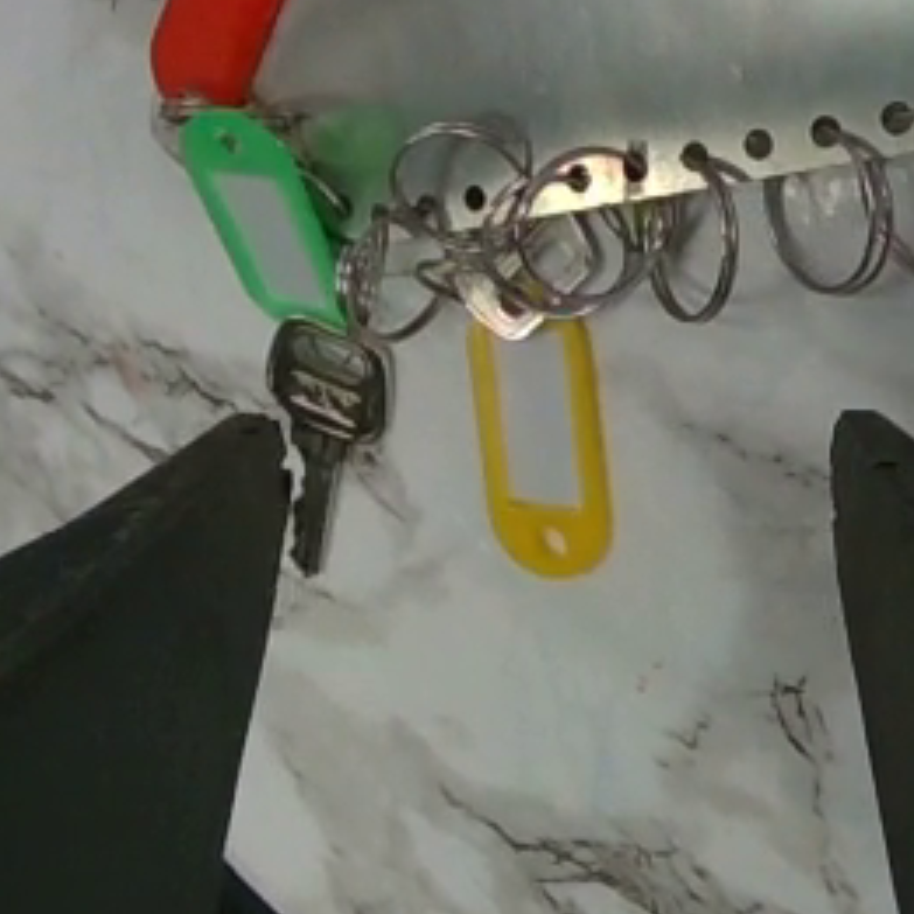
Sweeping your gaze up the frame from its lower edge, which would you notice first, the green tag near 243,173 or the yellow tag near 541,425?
the yellow tag
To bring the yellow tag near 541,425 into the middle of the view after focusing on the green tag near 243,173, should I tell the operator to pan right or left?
right
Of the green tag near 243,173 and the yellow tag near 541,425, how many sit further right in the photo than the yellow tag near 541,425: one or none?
none
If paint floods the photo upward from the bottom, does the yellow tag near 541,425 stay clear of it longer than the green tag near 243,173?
no
